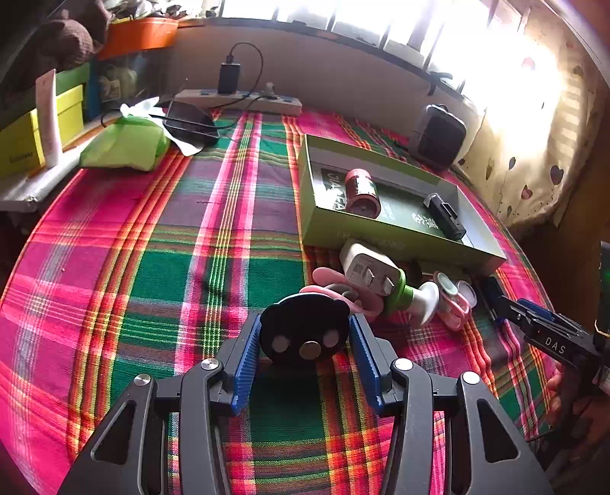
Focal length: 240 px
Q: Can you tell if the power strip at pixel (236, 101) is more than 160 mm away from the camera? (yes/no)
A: yes
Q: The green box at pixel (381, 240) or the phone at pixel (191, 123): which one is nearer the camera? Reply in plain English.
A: The green box is in front.
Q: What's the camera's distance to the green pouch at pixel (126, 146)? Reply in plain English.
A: Close to 159 mm.
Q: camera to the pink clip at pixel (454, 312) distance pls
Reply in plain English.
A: The depth is 152 mm.
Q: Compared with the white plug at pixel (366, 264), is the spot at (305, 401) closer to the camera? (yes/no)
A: yes
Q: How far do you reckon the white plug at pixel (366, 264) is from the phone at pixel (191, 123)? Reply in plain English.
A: Looks like 258 mm.
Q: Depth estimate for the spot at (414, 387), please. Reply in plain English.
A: Its depth is about 63 mm.
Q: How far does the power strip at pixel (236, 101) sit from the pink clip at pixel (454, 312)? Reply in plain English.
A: I get 458 mm.
